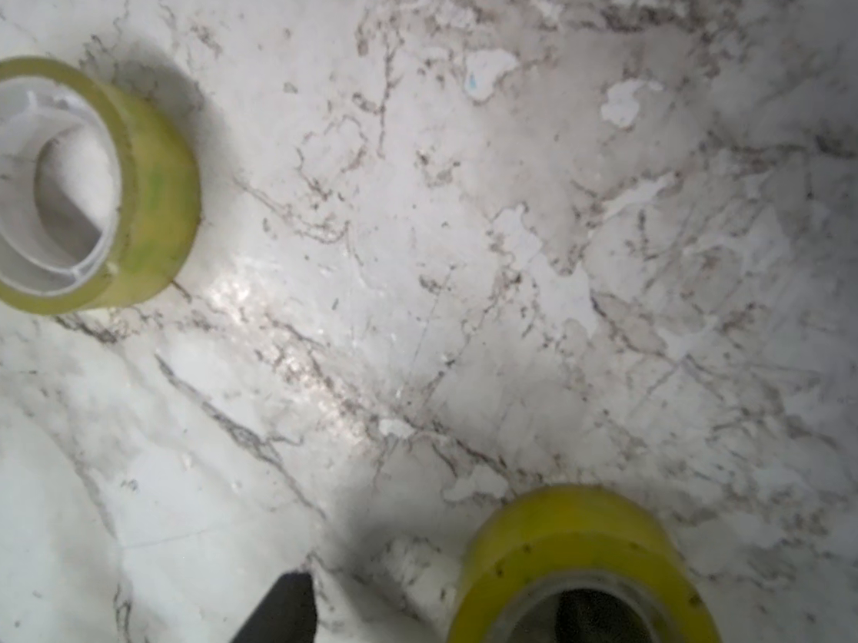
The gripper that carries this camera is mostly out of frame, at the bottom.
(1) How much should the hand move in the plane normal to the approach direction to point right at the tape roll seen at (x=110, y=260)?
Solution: To line the gripper up with the tape roll seen at (x=110, y=260) in its own frame, it should move 59 mm to the left and 55 mm up.
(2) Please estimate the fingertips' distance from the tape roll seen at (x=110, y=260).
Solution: The fingertips are 84 mm from the tape roll seen at (x=110, y=260).
